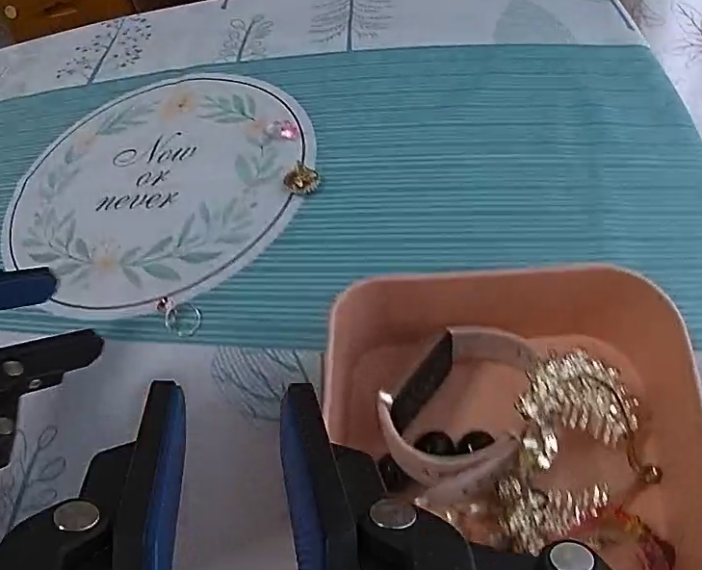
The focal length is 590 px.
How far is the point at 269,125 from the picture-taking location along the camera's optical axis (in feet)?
1.12

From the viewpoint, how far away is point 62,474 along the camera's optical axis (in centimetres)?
22.6

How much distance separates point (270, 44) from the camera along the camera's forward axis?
404mm

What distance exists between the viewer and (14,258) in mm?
309

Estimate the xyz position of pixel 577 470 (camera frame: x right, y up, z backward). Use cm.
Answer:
(8.7, -6.8, -20.2)

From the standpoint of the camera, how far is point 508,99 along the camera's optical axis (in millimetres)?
332

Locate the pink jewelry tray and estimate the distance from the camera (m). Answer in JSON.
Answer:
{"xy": [512, 287], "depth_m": 0.210}

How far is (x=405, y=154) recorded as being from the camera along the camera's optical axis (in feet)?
1.03

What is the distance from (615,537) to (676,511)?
0.94 inches

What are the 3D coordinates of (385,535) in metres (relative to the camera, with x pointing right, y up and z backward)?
(0.006, -0.035, -0.077)

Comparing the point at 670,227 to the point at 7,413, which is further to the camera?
the point at 670,227

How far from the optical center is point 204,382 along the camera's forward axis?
9.73 inches

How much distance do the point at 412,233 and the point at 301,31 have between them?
21.5 cm

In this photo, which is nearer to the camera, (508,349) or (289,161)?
(508,349)

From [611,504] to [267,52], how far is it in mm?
356

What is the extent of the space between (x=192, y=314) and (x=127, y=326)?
34 mm

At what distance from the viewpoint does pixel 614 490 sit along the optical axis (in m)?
0.20

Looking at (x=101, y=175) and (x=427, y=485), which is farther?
(x=101, y=175)
